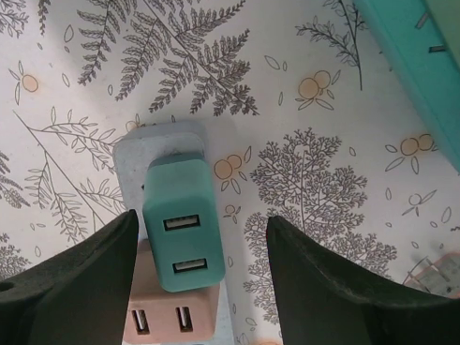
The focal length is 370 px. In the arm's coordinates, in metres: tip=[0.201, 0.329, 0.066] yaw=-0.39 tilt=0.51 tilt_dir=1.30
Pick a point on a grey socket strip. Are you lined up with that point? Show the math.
Grey socket strip: at (162, 151)
Where the gripper would land: (201, 221)
Gap right in the image ≈ -0.020 m
Gap up in the image ≈ 0.021 m
Image right, in the arm's axes = (cos(yaw), sin(yaw)) = (cos(-0.39), sin(-0.39)) = (0.925, -0.380)
Image up, in the arm's axes = (-sin(yaw), cos(yaw)) = (0.380, 0.925)
Move = gap right × image right + gap up × image up = -0.020 × (0.925, -0.380) + 0.021 × (0.380, 0.925) = (-0.011, 0.027) m
New position = tip + move = (0.201, 0.329) + (-0.011, 0.027) = (0.190, 0.356) m
Length of the move = √((-0.011)² + 0.027²) = 0.029 m
Lined up (within 0.02 m)? 0.029 ≥ 0.02, so no
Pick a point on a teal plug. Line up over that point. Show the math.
Teal plug: at (181, 237)
Where the gripper would land: (201, 221)
Gap right in the image ≈ -0.005 m
Gap up in the image ≈ 0.003 m
Image right, in the arm's axes = (cos(yaw), sin(yaw)) = (cos(-0.39), sin(-0.39)) = (0.925, -0.380)
Image up, in the arm's axes = (-sin(yaw), cos(yaw)) = (0.380, 0.925)
Move = gap right × image right + gap up × image up = -0.005 × (0.925, -0.380) + 0.003 × (0.380, 0.925) = (-0.003, 0.005) m
New position = tip + move = (0.201, 0.329) + (-0.003, 0.005) = (0.198, 0.334) m
Length of the move = √((-0.003)² + 0.005²) = 0.006 m
Lined up before moving (within 0.02 m)? 0.006 < 0.02, so yes
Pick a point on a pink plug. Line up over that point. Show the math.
Pink plug: at (170, 311)
Where the gripper would land: (201, 221)
Gap right in the image ≈ -0.011 m
Gap up in the image ≈ -0.031 m
Image right, in the arm's axes = (cos(yaw), sin(yaw)) = (cos(-0.39), sin(-0.39)) = (0.925, -0.380)
Image up, in the arm's axes = (-sin(yaw), cos(yaw)) = (0.380, 0.925)
Move = gap right × image right + gap up × image up = -0.011 × (0.925, -0.380) + (-0.031) × (0.380, 0.925) = (-0.022, -0.024) m
New position = tip + move = (0.201, 0.329) + (-0.022, -0.024) = (0.179, 0.305) m
Length of the move = √((-0.022)² + (-0.024)²) = 0.033 m
Lined up before moving (within 0.02 m)? 0.033 ≥ 0.02, so no
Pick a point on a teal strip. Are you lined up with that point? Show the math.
Teal strip: at (402, 63)
Where the gripper would land: (201, 221)
Gap right in the image ≈ 0.079 m
Gap up in the image ≈ 0.061 m
Image right, in the arm's axes = (cos(yaw), sin(yaw)) = (cos(-0.39), sin(-0.39)) = (0.925, -0.380)
Image up, in the arm's axes = (-sin(yaw), cos(yaw)) = (0.380, 0.925)
Move = gap right × image right + gap up × image up = 0.079 × (0.925, -0.380) + 0.061 × (0.380, 0.925) = (0.096, 0.026) m
New position = tip + move = (0.201, 0.329) + (0.096, 0.026) = (0.297, 0.355) m
Length of the move = √(0.096² + 0.026²) = 0.099 m
Lined up (within 0.02 m)? 0.099 ≥ 0.02, so no
